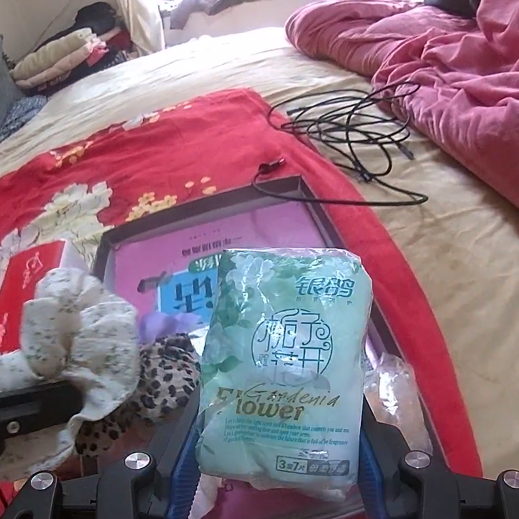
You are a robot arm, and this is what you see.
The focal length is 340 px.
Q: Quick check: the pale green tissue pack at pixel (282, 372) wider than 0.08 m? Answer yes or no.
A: No.
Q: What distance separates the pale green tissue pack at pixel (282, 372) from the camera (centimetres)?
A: Its depth is about 9.7 cm.
